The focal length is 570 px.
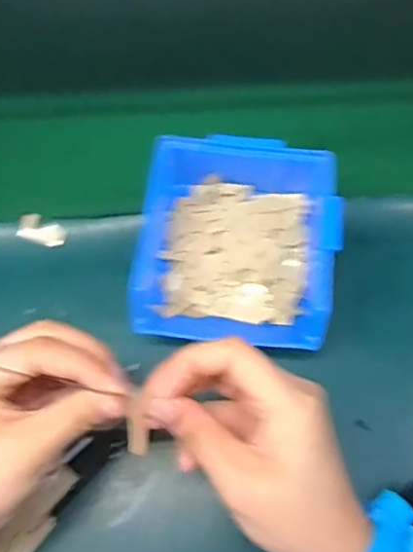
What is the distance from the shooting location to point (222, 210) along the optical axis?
43.4 cm

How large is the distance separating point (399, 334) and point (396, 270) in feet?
0.161

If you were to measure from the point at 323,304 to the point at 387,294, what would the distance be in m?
0.093

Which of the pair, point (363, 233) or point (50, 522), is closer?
point (50, 522)

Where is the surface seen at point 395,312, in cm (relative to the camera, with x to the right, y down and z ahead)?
(14.3, 2.7, 42.7)

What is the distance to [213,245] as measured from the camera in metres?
0.430

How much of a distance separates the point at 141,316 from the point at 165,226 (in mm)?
81

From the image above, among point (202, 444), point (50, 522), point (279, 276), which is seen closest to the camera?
point (202, 444)

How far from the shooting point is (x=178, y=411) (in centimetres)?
28.6

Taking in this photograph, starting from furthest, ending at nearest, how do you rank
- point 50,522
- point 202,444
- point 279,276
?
point 279,276 > point 50,522 > point 202,444

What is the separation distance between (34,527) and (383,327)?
0.272 metres

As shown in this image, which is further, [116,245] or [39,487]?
[116,245]

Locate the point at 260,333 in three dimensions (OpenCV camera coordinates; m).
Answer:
(0.038, 0.039, 0.394)

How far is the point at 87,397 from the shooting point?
0.285m

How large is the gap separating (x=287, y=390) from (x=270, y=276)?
0.514 ft

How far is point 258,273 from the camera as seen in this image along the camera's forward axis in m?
0.410

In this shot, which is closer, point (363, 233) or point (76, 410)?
point (76, 410)

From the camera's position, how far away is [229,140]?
1.296 feet

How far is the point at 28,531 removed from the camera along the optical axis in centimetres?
37.2

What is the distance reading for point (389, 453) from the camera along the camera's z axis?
16.00 inches

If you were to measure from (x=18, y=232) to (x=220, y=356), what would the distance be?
23.1 cm

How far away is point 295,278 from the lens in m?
0.418

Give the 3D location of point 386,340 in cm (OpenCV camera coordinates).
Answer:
(13.5, 4.8, 42.4)
